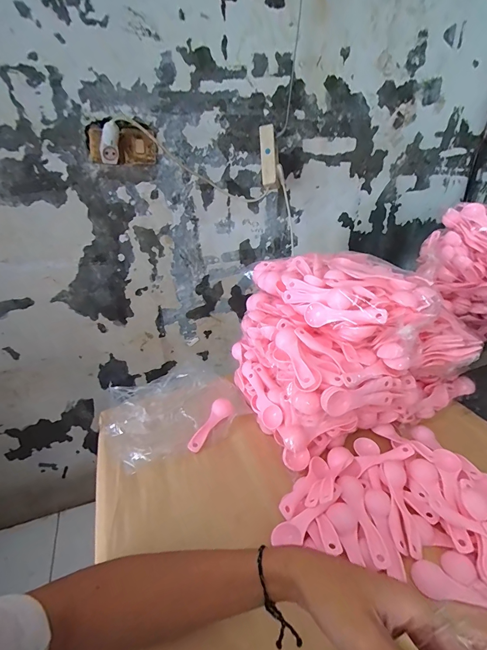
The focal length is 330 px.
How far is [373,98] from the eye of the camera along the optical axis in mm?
1044

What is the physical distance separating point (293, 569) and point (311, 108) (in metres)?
1.136

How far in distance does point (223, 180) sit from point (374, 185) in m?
0.558

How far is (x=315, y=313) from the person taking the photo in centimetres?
48.6

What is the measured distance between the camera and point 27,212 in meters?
0.910

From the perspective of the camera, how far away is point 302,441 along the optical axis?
1.555 feet

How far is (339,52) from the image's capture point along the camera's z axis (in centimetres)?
96.5

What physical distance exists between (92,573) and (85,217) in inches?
34.74

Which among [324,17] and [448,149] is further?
[448,149]

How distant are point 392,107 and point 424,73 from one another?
0.152m

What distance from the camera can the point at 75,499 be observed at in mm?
1369

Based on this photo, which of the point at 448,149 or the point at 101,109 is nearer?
the point at 101,109

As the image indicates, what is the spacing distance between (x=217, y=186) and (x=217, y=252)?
20.2 centimetres

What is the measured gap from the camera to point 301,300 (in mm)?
510

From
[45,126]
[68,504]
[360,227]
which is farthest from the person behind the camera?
[68,504]

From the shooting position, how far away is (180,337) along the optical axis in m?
1.178

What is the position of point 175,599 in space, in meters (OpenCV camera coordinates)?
(-0.062, 0.251, 0.299)

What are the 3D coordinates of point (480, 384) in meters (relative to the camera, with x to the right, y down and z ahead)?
(0.458, 0.115, 0.633)

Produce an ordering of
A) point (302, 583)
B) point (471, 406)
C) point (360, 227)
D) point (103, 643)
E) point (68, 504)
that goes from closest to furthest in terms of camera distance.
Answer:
point (302, 583) < point (103, 643) < point (471, 406) < point (360, 227) < point (68, 504)

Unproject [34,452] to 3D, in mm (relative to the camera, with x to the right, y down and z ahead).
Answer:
(-781, 478, 1226)

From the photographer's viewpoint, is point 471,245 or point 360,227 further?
point 360,227

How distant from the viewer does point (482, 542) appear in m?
0.364

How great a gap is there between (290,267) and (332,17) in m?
0.852
